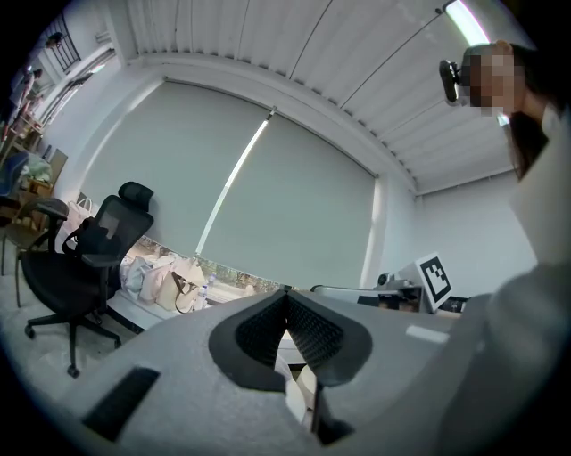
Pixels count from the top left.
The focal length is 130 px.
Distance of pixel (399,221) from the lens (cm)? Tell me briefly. The range from the camera to pixel (399,221) is 160.3 cm.
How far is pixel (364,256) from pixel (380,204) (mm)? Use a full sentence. In the real scene, pixel (364,256) and pixel (380,204) are separated by 778 mm, point to point.
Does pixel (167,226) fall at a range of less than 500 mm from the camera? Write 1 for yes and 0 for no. 0
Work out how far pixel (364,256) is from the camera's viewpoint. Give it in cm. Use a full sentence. In this image, the depth of pixel (364,256) is roughly 153.6 cm.
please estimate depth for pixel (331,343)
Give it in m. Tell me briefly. Along the camera's viewing axis, pixel (331,343) is 0.057 m out.
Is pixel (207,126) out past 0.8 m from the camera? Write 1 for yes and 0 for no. 1
